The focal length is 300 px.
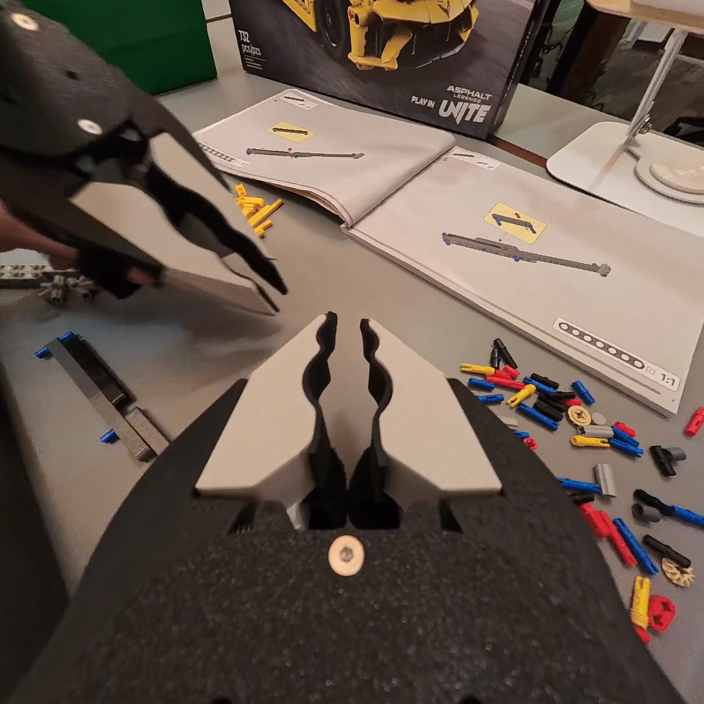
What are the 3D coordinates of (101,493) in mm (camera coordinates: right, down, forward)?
(-137, 78, 162)

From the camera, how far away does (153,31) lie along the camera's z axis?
0.365m

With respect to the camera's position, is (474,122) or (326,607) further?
(474,122)

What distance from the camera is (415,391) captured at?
0.090 m

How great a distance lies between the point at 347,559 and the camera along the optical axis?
0.175ft

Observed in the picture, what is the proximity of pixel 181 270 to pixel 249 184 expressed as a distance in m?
0.210

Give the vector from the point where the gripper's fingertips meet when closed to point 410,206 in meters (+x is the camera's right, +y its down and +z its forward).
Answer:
(0.056, -0.123, 0.129)

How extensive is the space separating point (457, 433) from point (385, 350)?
0.042 meters

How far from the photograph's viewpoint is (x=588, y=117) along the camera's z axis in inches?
15.07

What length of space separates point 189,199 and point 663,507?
0.992 feet

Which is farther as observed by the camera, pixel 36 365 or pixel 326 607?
pixel 36 365

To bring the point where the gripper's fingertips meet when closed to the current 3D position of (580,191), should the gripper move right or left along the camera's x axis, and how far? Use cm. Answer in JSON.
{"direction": "right", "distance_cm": 23.6}

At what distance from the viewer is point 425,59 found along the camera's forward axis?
0.325m

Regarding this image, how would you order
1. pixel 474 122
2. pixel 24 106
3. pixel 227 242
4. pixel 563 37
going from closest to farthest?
pixel 24 106 → pixel 227 242 → pixel 474 122 → pixel 563 37

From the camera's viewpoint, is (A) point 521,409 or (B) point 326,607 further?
(A) point 521,409

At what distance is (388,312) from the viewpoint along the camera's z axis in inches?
8.87

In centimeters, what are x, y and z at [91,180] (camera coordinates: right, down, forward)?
(-11.8, -7.7, 13.3)

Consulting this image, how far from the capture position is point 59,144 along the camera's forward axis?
0.121m

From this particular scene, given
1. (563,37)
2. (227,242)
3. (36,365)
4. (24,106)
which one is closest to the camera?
(24,106)

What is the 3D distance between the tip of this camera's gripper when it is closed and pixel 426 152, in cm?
26.5

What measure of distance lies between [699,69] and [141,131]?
3.933 meters

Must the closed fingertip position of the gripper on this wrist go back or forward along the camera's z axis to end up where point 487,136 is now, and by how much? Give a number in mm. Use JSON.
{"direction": "forward", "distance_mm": 194}

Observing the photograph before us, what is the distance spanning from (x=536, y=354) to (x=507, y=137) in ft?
1.005

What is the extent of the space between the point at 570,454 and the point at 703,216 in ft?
0.961

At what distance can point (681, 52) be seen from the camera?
2.342 meters

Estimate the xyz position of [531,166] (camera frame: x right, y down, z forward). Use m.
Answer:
(0.198, -0.205, 0.326)

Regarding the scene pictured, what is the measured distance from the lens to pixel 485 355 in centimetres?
20.6
